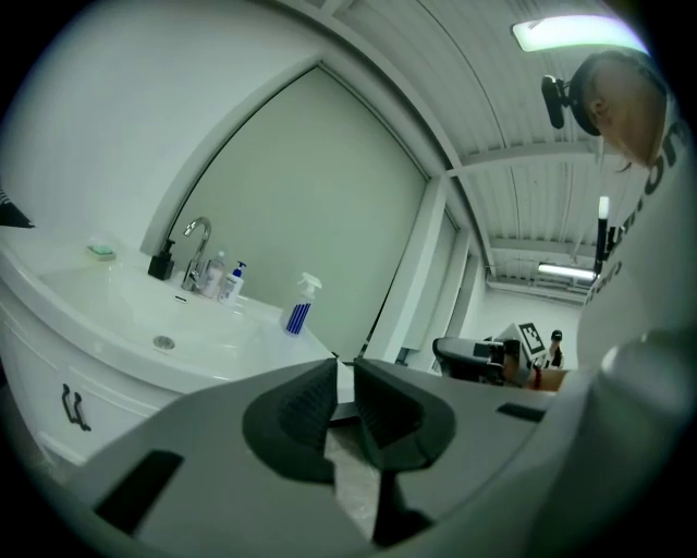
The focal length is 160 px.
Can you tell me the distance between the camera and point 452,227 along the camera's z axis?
1.884 m

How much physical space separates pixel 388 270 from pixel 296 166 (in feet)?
3.247

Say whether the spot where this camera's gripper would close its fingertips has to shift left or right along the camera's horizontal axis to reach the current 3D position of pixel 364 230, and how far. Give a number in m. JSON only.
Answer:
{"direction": "right", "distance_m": 0.123}

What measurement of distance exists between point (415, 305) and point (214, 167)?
1.591m

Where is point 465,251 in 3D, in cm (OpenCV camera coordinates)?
(150.9, -34.5, 179.7)

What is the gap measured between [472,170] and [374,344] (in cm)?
189.8

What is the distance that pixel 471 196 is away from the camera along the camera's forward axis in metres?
1.489

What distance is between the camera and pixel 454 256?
187.6 cm

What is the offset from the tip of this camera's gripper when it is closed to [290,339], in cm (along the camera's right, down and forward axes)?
(-18.2, 13.9, 37.8)

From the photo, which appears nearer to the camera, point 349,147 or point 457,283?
point 349,147

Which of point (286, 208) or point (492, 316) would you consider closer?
point (286, 208)

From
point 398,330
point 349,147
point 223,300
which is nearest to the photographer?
point 223,300

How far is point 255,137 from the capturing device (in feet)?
2.102

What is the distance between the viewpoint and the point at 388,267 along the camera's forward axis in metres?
1.317

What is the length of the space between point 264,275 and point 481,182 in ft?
7.572

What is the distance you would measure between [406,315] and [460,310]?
152.3 cm

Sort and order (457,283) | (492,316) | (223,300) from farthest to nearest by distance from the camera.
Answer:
(492,316), (457,283), (223,300)

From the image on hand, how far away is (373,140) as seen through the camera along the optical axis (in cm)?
105.0

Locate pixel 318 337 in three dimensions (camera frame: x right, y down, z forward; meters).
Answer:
(-0.179, 0.390, 1.052)

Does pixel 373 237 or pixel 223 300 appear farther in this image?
pixel 373 237

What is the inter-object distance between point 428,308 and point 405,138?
1.736 m

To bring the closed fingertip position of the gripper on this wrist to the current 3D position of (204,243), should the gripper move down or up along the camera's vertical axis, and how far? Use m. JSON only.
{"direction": "up", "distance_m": 0.169}

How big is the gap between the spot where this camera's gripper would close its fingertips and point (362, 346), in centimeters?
129.1

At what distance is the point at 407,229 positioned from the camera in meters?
1.396

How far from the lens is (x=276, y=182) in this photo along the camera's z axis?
0.757 m

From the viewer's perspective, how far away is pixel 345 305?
113.6 centimetres

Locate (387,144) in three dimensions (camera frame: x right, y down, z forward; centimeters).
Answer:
(34.7, -112.1, 113.3)
